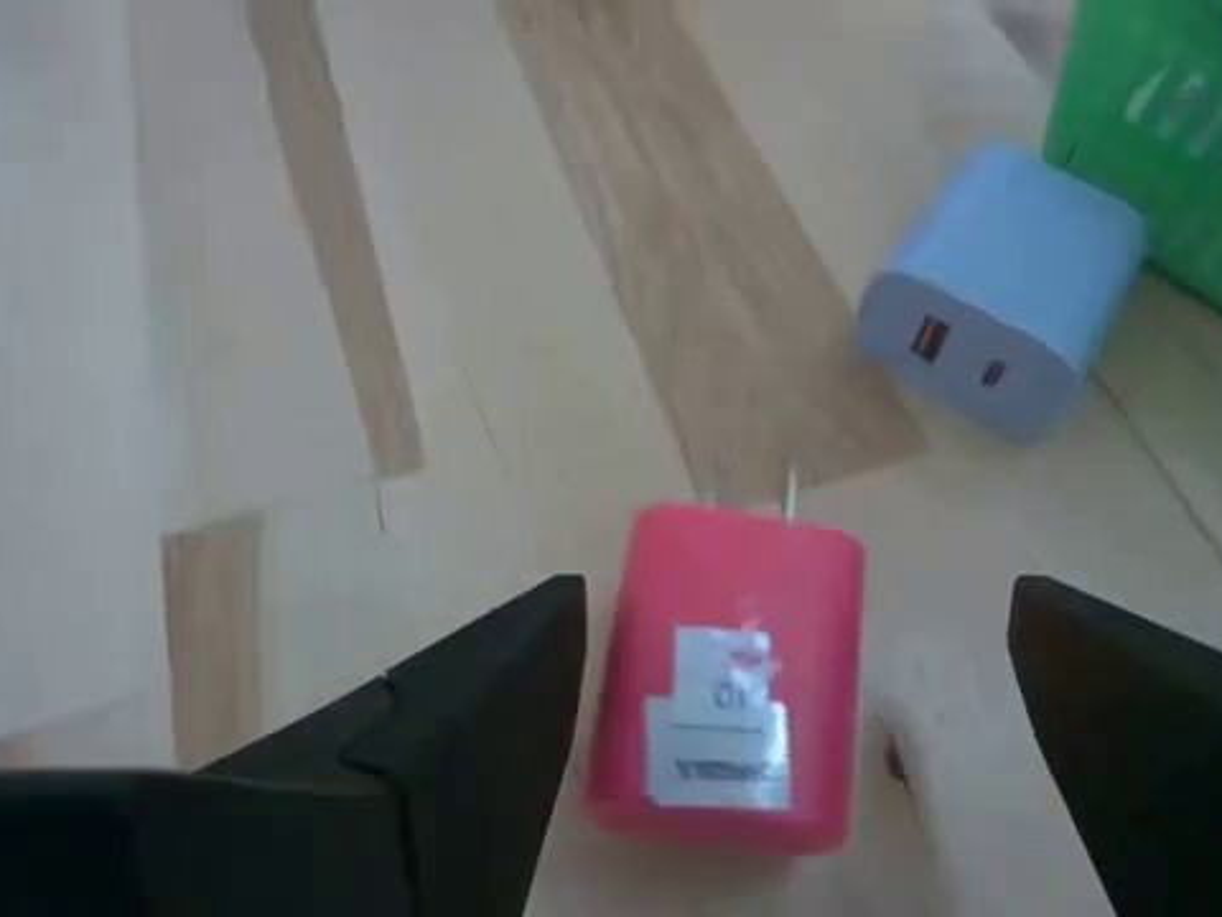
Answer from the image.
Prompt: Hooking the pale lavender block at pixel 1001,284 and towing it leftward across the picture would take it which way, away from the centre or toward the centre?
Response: Toward the centre

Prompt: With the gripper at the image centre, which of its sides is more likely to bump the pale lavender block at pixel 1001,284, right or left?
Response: Right

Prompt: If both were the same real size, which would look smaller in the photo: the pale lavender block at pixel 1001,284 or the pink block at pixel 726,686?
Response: The pale lavender block

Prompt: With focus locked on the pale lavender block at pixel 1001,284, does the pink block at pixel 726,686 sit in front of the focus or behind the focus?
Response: In front of the focus

